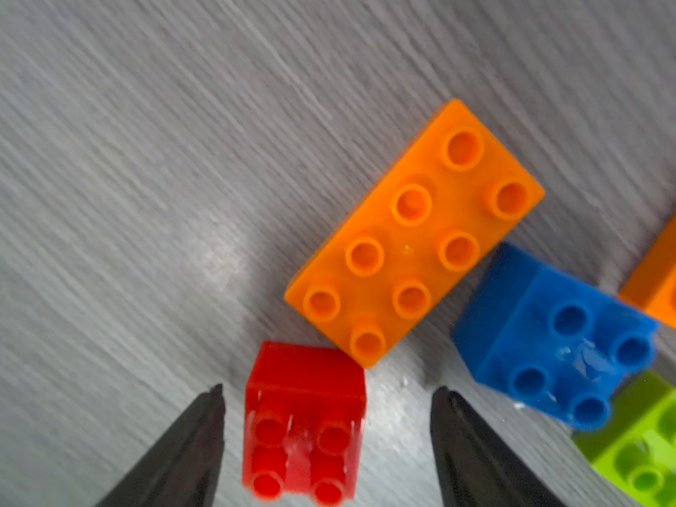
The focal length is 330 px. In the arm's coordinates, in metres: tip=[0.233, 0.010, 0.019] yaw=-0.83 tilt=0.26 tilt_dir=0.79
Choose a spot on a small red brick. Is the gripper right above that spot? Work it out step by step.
Small red brick: at (303, 427)
Where the gripper would land: (321, 412)
Error right in the image ≈ -0.004 m
Error up in the image ≈ 0.004 m
Image right, in the arm's axes = (cos(yaw), sin(yaw)) = (cos(-0.83), sin(-0.83)) = (0.675, -0.738)
Image up, in the arm's axes = (-sin(yaw), cos(yaw)) = (0.738, 0.675)
Move = error right × image right + error up × image up = -0.004 × (0.675, -0.738) + 0.004 × (0.738, 0.675) = (0.000, 0.006) m
Goal = tip + move = (0.233, 0.010) + (0.000, 0.006) = (0.233, 0.016) m
Length of the move = √(0.000² + 0.006²) = 0.006 m
Lined up (within 0.02 m)? 0.006 < 0.02, so yes
